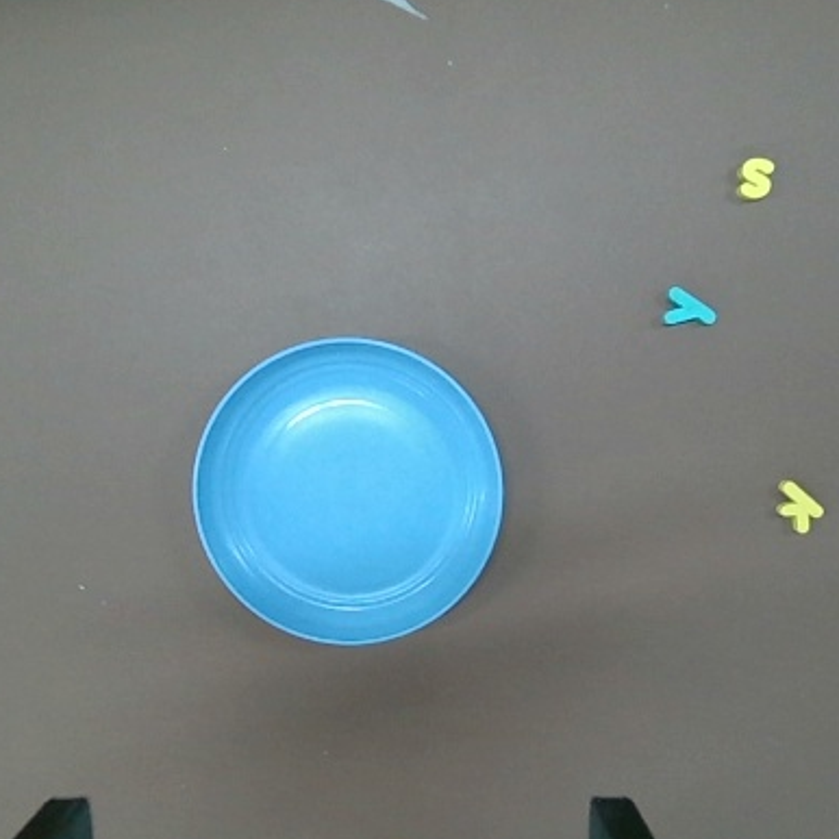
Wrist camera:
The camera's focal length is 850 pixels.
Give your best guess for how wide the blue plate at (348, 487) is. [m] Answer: Around 0.195 m.
